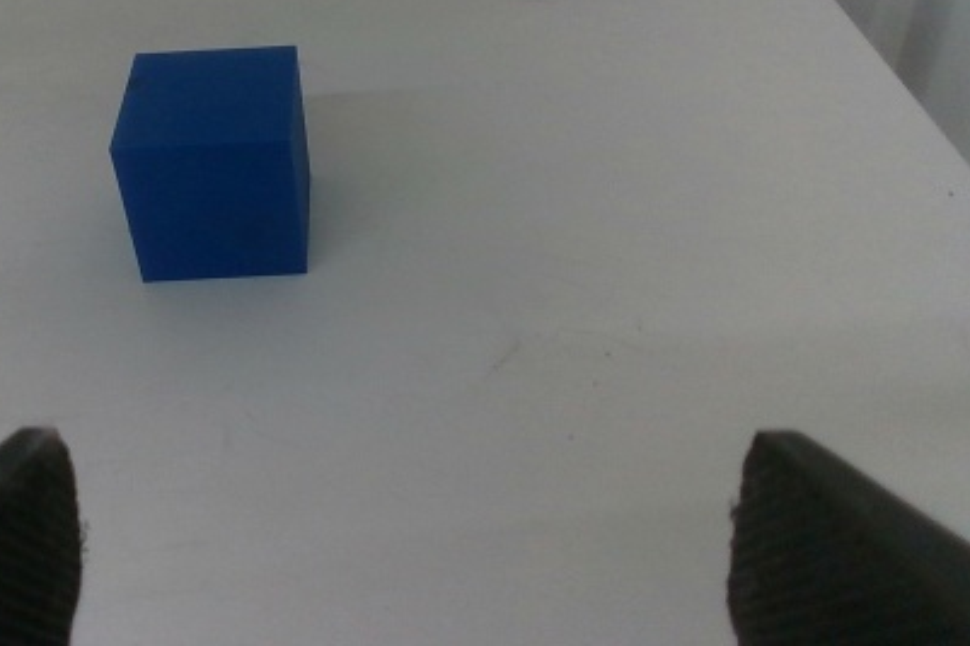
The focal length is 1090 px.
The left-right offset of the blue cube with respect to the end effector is 45 millimeters to the left.
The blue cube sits 302 millimeters from the camera.
